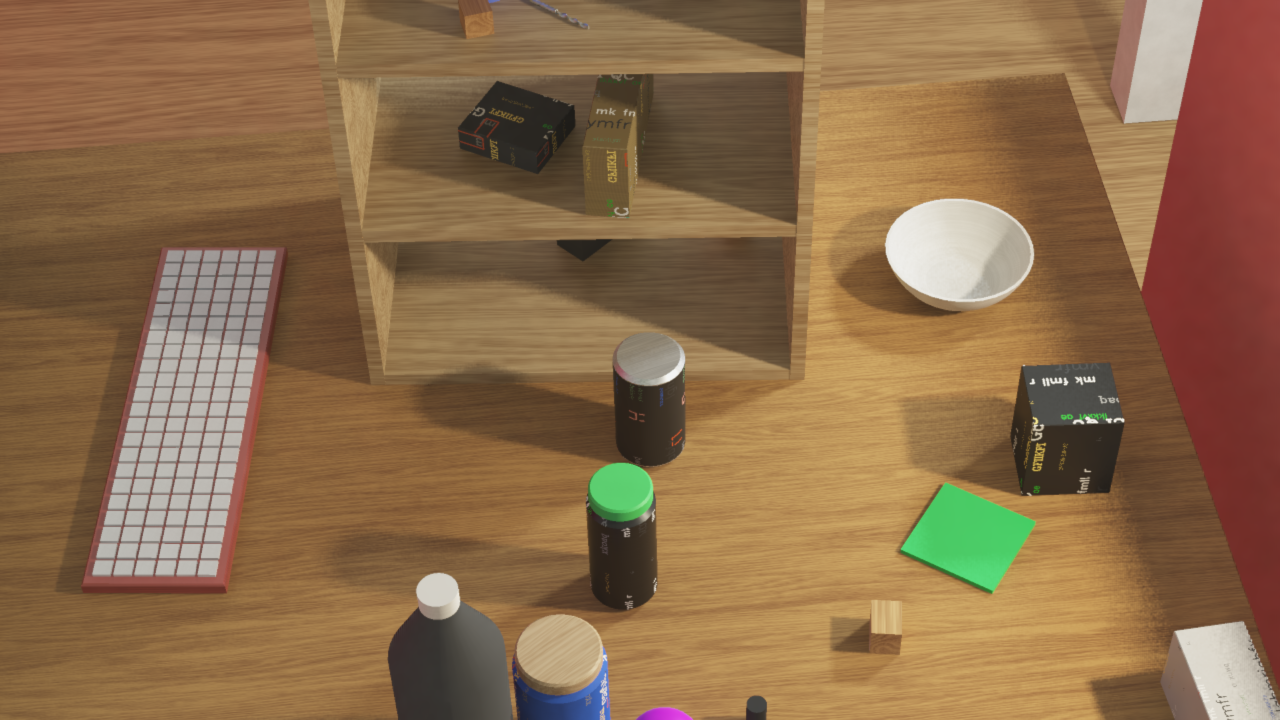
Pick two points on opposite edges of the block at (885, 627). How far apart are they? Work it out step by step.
True size ≈ 4.5 cm
Edges: (885, 653), (886, 601)
Size in pixels = √((886 − 885)² + (653 − 601)²) = 52 px
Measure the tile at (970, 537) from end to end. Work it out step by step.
True size ≈ 9.0 cm
Edges: (923, 516), (1013, 557)
Size in pixels = √((1013 − 923)² + (557 − 516)²) = 99 px
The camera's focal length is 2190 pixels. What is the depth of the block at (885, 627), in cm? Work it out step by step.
Depth = focal length × true size ÷ size in pixels = 2190 × 4.5 ÷ 52 = 189.5 cm
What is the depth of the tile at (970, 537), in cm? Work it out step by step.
Depth = focal length × true size ÷ size in pixels = 2190 × 9.0 ÷ 99 = 199.1 cm
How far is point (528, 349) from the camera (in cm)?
214.7
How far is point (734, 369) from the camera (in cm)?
212.3
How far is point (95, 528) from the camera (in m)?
2.006
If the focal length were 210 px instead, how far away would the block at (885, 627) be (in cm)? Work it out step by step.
Depth = focal length × true size ÷ size in pixels = 210 × 4.5 ÷ 52 = 18.2 cm
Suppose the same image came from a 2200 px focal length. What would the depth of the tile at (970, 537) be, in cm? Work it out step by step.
Depth = focal length × true size ÷ size in pixels = 2200 × 9.0 ÷ 99 = 200.0 cm
